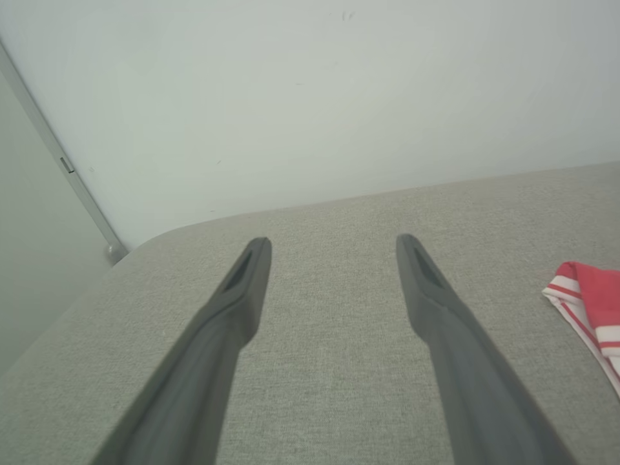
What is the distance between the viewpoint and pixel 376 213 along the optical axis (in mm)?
413

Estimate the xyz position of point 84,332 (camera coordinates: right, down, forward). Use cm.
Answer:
(-23.8, 10.6, 36.1)

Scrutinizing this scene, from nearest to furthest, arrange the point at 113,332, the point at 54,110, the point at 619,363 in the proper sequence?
the point at 619,363 < the point at 113,332 < the point at 54,110

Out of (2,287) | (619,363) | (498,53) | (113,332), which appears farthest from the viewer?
(2,287)

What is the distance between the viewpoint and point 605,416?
0.509 ft

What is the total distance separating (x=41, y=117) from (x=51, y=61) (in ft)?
0.42

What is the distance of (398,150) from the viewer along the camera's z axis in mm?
623

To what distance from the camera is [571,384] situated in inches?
6.81

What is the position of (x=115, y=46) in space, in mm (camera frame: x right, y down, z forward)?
(-373, -358, 628)

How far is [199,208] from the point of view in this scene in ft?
2.59

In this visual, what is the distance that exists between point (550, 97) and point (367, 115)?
341mm

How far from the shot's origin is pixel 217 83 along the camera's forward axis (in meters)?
0.63

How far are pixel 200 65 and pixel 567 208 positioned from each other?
648mm

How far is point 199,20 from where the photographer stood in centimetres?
57.7

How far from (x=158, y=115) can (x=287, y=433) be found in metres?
0.68

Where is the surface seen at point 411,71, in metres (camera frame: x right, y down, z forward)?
(0.185, -0.295, 0.546)

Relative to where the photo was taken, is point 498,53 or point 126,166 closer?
point 498,53

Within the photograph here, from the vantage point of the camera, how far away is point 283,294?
0.31 m

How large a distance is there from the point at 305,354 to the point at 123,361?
0.561 feet

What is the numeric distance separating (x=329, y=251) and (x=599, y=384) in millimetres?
252

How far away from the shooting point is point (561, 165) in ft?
1.88

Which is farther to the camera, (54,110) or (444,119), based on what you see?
(54,110)

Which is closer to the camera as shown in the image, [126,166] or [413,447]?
[413,447]
